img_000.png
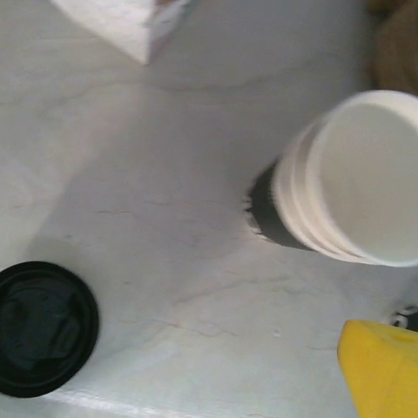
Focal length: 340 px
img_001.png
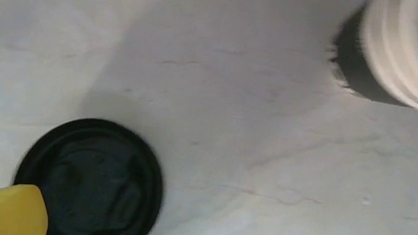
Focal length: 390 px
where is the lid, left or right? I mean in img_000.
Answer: left
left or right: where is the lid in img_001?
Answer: left
